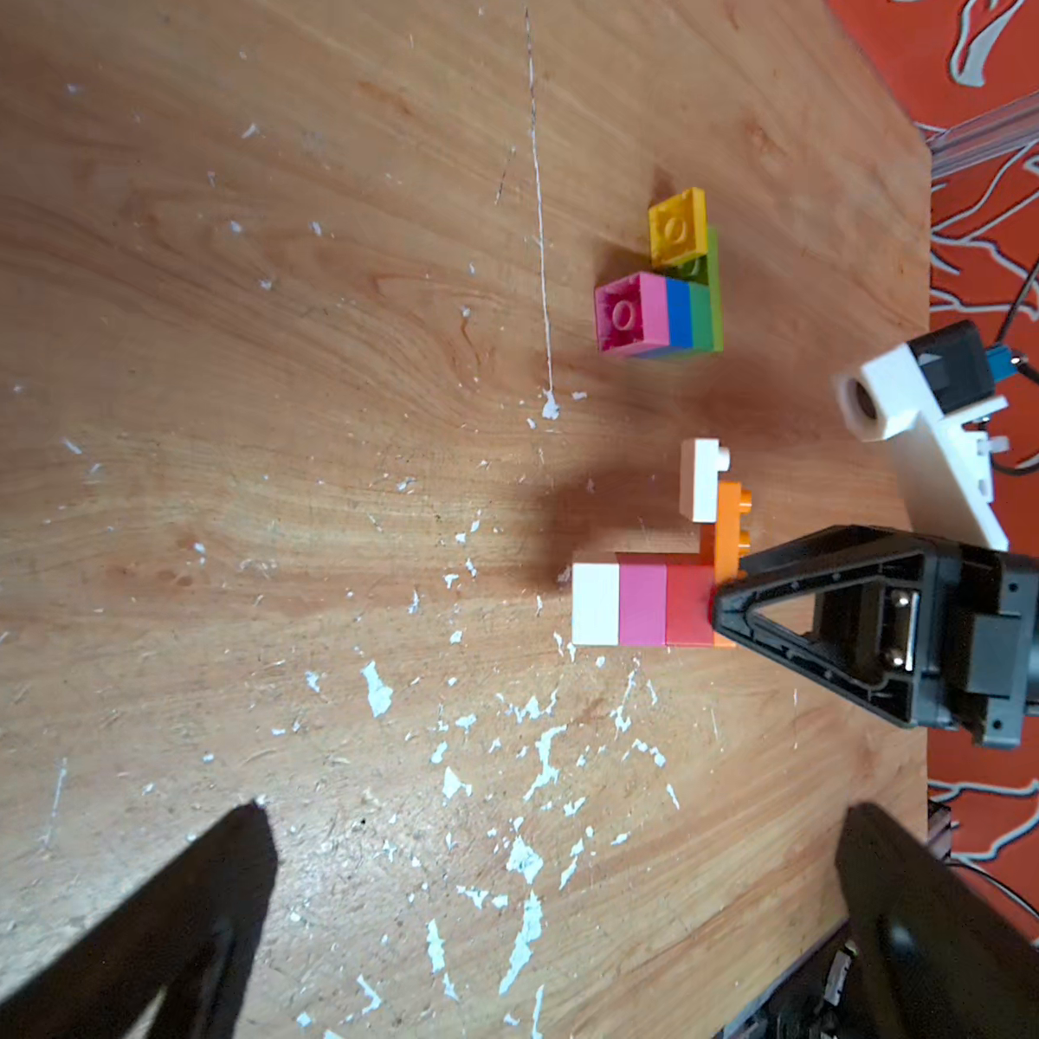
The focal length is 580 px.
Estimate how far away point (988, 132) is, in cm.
66.4
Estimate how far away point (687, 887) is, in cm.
34.4
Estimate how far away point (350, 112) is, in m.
0.217
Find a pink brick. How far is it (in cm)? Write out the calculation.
Pixel: (633, 308)
Edges: (629, 276), (635, 353)
Size in pixels = √((635 - 629)² + (353 - 276)²) = 77 px
Physical size ≈ 3.6 cm
Distance from the camera = focal length × physical size / size in pixels = 580 × 3.6 / 77 = 27.1 cm
